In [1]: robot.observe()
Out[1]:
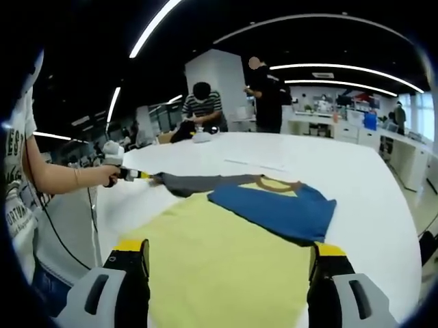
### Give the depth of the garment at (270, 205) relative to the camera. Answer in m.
Roughly 0.28m

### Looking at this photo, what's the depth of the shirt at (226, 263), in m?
Roughly 0.19m

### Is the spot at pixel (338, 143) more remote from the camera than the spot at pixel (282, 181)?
Yes

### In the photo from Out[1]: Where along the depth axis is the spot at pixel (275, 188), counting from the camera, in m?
Roughly 0.35m

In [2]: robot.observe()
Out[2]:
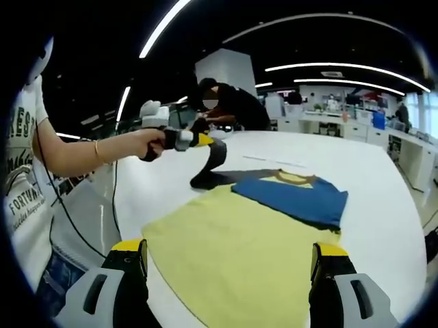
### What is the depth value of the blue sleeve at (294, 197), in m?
Roughly 0.32m

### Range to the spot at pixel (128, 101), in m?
Roughly 3.60m

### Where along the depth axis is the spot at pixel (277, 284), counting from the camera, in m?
Roughly 0.15m

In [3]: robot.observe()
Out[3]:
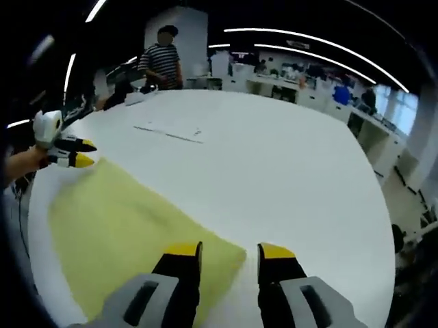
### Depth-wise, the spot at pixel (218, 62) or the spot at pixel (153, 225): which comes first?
The spot at pixel (153, 225)

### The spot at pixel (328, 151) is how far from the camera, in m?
Roughly 0.28m

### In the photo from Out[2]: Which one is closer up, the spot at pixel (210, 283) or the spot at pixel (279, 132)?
The spot at pixel (210, 283)

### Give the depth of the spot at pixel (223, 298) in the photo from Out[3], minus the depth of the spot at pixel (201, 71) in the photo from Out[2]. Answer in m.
-2.91m

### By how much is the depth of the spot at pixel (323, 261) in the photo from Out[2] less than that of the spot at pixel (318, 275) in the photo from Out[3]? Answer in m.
0.04m

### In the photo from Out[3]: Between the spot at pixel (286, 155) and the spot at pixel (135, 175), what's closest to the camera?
The spot at pixel (135, 175)

